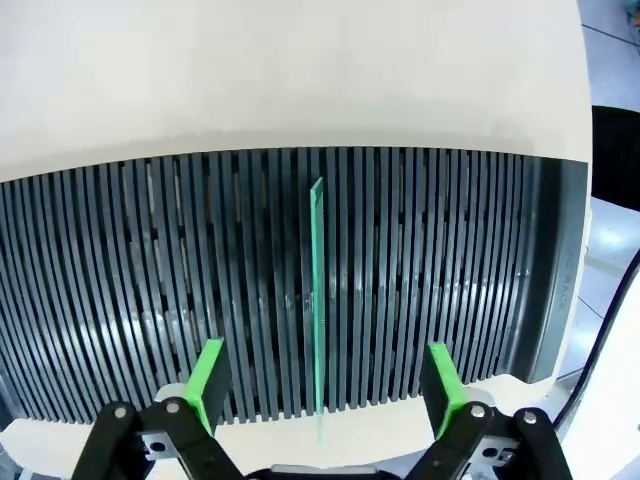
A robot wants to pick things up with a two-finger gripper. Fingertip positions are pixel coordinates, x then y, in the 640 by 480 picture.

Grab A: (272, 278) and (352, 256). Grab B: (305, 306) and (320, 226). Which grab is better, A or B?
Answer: A

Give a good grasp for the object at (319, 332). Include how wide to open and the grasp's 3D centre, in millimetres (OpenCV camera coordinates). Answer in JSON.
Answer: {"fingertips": [[293, 317], [339, 312]], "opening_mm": 28, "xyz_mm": [-2, 39, 210]}

